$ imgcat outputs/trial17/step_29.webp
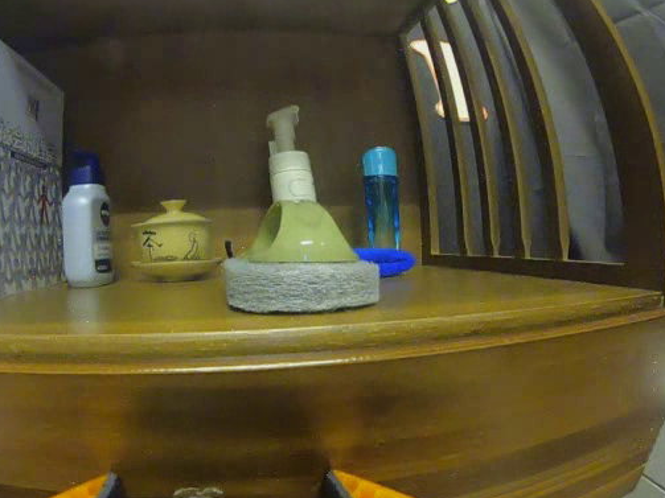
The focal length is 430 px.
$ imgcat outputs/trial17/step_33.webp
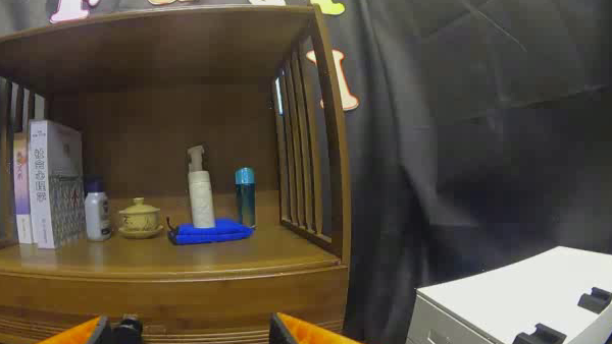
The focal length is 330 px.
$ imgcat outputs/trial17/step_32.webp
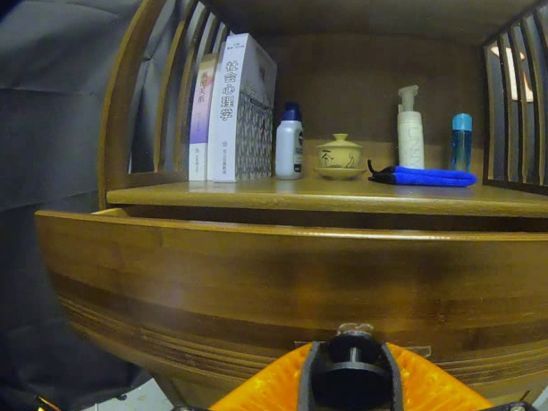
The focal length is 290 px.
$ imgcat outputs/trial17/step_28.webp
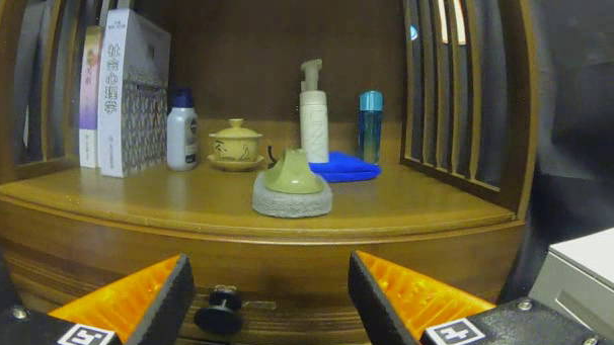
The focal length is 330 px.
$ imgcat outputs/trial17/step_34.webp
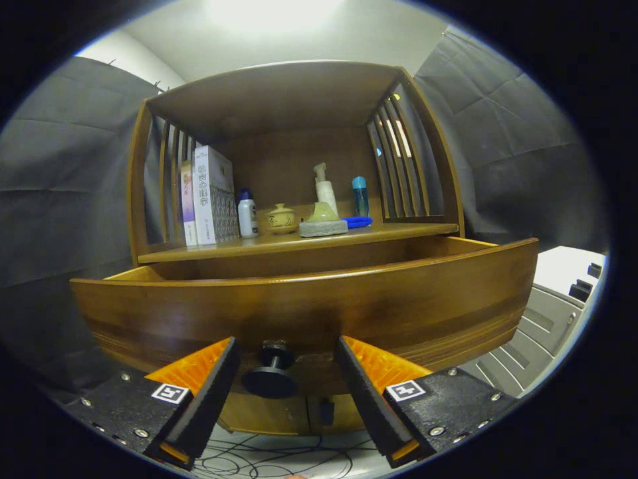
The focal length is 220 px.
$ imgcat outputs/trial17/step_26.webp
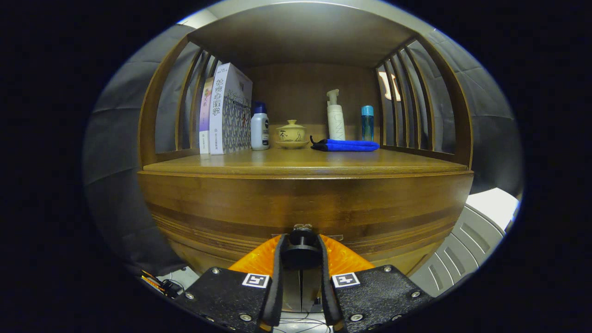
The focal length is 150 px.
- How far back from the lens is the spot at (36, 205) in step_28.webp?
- Roughly 23.0cm from the viewpoint.
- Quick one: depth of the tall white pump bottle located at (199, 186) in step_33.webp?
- That's 60.6cm.
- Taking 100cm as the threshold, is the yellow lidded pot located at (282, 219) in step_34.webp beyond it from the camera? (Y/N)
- N
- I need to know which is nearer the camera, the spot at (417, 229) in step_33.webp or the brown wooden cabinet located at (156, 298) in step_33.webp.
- The brown wooden cabinet located at (156, 298) in step_33.webp, I think.
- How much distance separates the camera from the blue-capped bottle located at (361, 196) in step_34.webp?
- I'd say 54.0cm.
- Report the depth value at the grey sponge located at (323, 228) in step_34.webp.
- It's roughly 31.5cm from the lens.
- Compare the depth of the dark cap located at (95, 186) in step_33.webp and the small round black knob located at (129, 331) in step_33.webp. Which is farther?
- The dark cap is more distant.
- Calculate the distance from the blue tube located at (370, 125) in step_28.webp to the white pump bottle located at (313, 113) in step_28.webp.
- Estimated: 9.1cm.
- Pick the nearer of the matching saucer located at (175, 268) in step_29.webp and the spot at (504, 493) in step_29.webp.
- The spot at (504, 493) in step_29.webp is nearer.
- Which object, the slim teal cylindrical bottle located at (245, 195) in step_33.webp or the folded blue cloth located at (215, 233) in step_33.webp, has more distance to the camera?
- The farther one is the slim teal cylindrical bottle.
